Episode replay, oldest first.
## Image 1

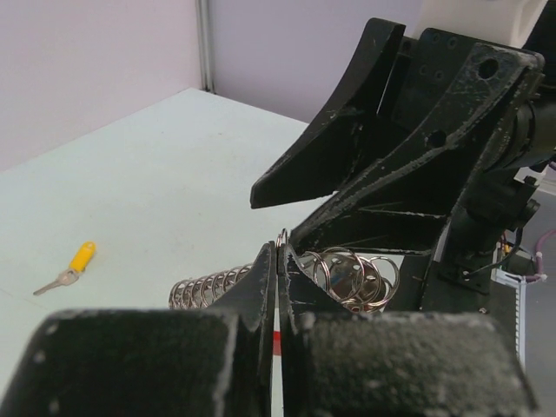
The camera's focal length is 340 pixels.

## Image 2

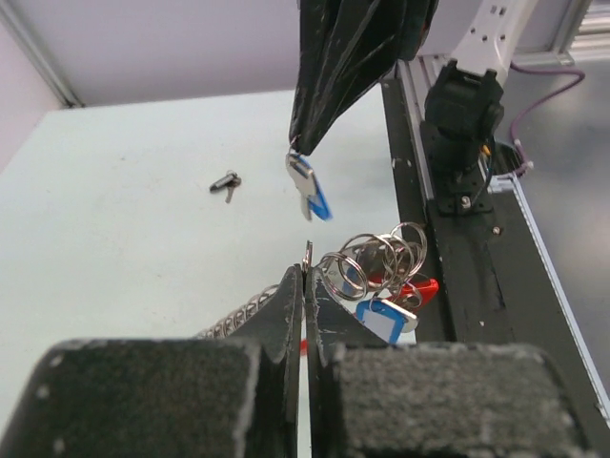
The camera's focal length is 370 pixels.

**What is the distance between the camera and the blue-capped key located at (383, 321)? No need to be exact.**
The depth is 7in.

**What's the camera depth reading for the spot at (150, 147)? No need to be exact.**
The camera is 27in from the spot at (150, 147).

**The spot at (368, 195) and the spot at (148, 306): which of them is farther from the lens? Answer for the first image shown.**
The spot at (148, 306) is farther.

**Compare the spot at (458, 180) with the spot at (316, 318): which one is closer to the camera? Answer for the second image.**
The spot at (316, 318), it seems.

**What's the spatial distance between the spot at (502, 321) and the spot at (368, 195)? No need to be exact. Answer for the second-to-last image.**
Around 16in.

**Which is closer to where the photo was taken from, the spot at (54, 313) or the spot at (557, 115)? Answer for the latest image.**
The nearer one is the spot at (54, 313).

